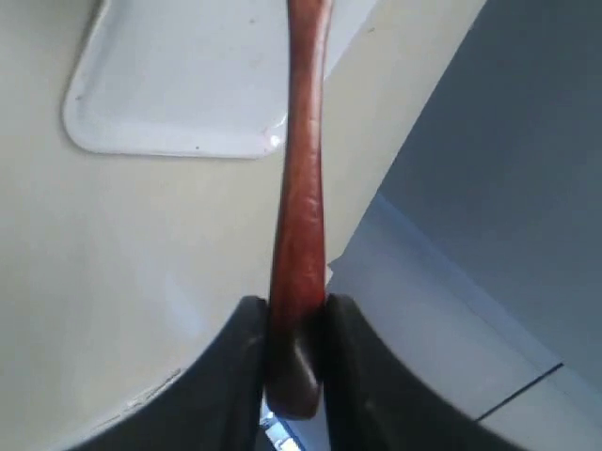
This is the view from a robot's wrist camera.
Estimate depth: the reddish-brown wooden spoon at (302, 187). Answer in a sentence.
The reddish-brown wooden spoon at (302, 187) has a depth from the camera of 0.107 m.

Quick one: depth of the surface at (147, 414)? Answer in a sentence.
The distance from the camera to the surface at (147, 414) is 0.067 m.

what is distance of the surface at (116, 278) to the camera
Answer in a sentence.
As far as I can tell, the surface at (116, 278) is 0.387 m from the camera.

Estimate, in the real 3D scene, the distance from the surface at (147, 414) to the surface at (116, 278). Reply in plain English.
Straight-line distance, the surface at (147, 414) to the surface at (116, 278): 0.346 m.

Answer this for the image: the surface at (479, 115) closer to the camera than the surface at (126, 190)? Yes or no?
No

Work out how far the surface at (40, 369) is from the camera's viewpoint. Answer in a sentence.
In this image, the depth of the surface at (40, 369) is roughly 0.402 m.

